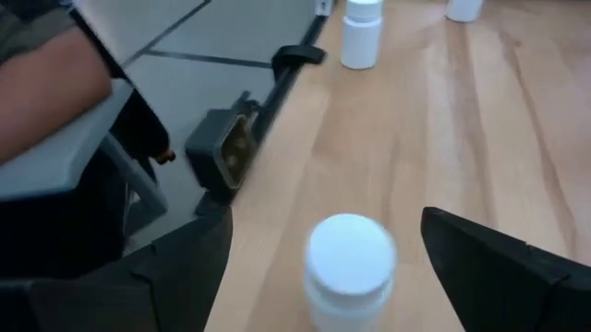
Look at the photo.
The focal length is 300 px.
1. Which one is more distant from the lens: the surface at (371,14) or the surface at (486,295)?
surface at (371,14)
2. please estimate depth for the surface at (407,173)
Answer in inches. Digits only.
9.2
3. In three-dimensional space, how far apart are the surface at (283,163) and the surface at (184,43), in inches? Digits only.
90.6
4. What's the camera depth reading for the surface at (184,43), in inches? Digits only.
86.3
